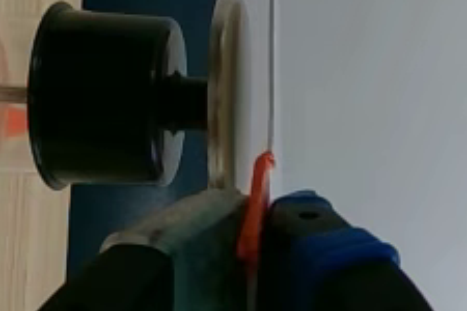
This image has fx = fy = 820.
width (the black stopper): 0.03m
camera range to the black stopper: 0.15m
